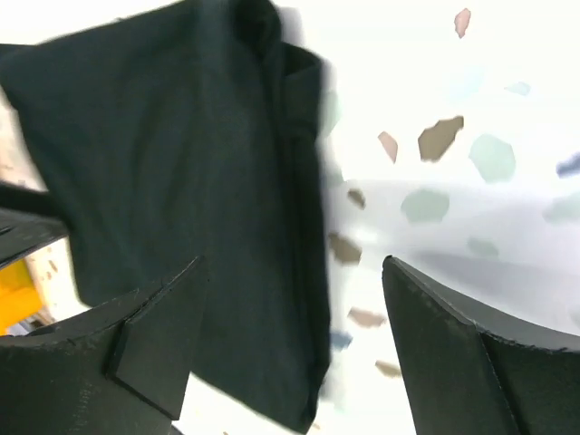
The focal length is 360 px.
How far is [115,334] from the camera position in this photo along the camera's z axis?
2.98 inches

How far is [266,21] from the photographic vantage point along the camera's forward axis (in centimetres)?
14.2

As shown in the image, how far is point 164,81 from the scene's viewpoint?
0.616 ft

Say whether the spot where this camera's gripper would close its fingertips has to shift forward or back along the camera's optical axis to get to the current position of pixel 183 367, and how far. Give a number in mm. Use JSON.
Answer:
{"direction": "back", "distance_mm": 30}

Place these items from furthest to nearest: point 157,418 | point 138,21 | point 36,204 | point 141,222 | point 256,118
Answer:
1. point 36,204
2. point 141,222
3. point 138,21
4. point 256,118
5. point 157,418

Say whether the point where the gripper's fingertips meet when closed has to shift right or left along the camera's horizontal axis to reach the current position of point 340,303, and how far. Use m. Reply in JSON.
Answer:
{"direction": "right", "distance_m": 0.024}

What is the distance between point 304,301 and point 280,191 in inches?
2.36

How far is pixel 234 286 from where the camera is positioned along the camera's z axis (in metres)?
0.206

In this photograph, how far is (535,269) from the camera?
0.429ft

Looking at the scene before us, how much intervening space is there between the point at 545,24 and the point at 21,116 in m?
0.301

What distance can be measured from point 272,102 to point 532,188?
0.343 ft

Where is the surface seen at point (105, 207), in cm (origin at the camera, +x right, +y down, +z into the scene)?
(-13.9, -1.1, 25.6)

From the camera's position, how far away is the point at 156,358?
9.6 centimetres

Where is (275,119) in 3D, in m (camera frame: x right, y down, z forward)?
(-0.009, -0.045, 0.154)

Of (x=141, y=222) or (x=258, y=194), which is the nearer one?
(x=258, y=194)

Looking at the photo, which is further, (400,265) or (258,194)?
(258,194)

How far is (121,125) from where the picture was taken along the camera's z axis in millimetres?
213

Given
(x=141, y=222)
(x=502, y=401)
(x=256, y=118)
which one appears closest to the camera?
(x=502, y=401)

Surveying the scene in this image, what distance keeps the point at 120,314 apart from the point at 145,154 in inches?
5.99

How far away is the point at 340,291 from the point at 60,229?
23.1 cm

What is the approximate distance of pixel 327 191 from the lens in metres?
0.171

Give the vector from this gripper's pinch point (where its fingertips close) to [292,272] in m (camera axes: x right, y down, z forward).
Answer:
(-0.001, 0.007, 0.029)

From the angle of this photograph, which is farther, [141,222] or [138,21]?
[141,222]

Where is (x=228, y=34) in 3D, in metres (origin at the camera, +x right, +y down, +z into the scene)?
(-0.028, -0.077, 0.144)

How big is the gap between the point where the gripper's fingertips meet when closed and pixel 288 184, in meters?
0.039

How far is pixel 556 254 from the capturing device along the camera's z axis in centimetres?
12.5
